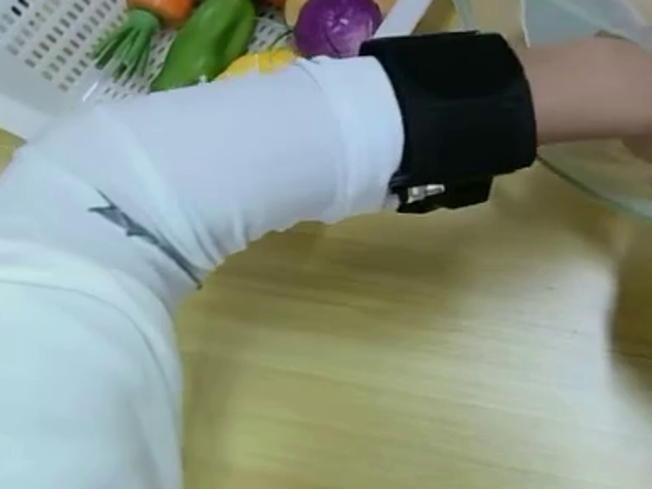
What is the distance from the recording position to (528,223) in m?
0.469

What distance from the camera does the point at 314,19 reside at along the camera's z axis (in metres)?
0.430

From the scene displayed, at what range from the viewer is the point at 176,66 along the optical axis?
51.6 centimetres

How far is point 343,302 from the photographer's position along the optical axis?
0.483 meters

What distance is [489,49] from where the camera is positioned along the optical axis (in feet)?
0.928

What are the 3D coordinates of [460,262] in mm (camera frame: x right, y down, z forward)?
(82, 12, 475)

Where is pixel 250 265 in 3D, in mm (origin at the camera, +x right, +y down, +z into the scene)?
(-46, 13, 501)

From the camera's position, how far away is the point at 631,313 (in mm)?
441

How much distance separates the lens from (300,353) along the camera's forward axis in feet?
1.570

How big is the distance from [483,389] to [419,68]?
0.250m

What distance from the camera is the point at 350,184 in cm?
27.4

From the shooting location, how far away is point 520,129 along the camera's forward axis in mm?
279

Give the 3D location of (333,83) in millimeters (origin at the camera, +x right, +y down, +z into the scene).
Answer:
(2, -62, 268)
